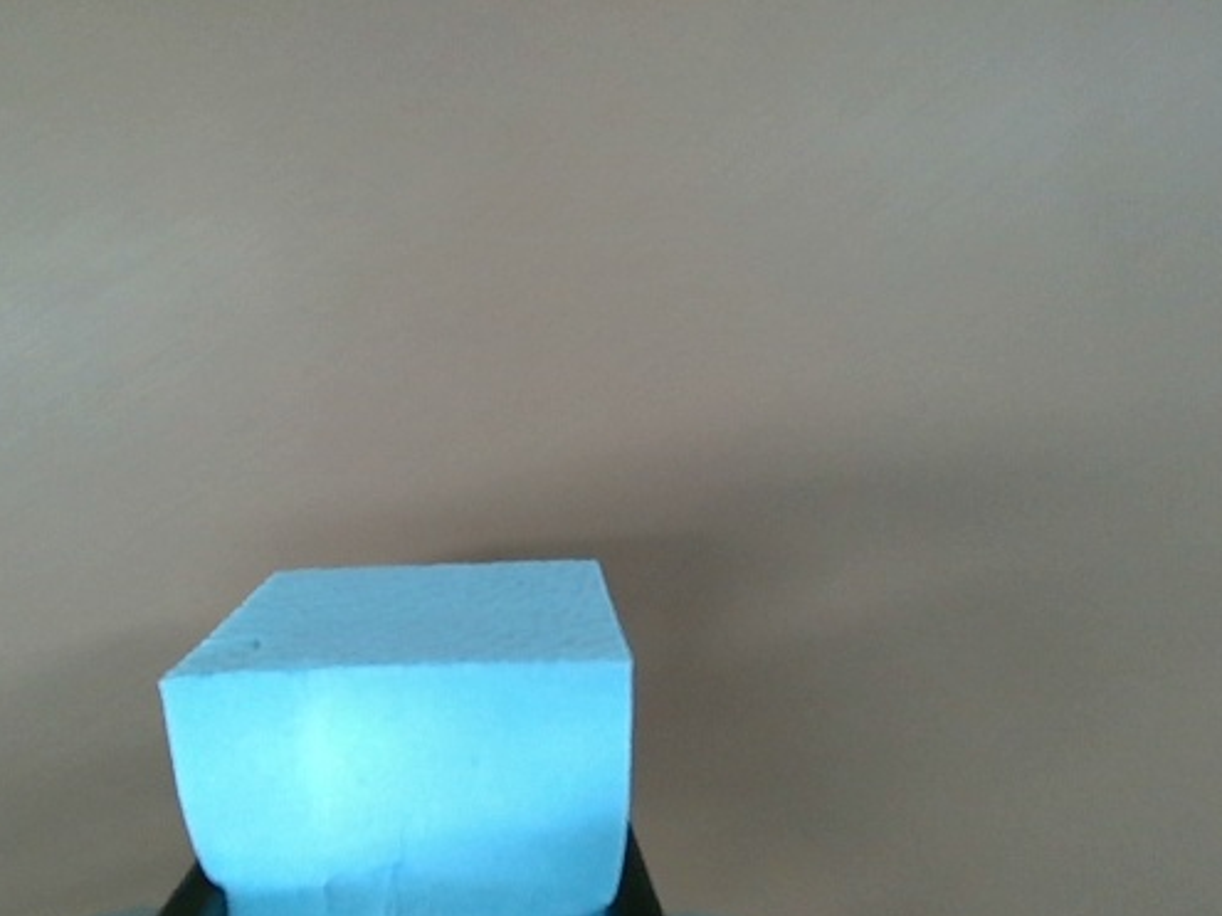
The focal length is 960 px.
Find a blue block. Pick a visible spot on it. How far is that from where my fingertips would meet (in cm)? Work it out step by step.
Where the fingertips would meet: pixel (434, 863), depth: about 16.4 cm
Blue block: pixel (401, 739), depth: about 12.0 cm
Forward = object depth - fingertip depth = 12.0 - 16.4 = -4.4 cm
Right of the fingertips: about -0.1 cm
Down from the fingertips: about -3.2 cm
Straight-line distance = sqrt(forward^2 + right^2 + down^2) = sqrt((-4.4)^2 + (-0.1)^2 + (-3.2)^2) = 5.4 cm
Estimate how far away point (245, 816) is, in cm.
12.2
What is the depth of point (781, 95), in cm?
25.3
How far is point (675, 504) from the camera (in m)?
0.261
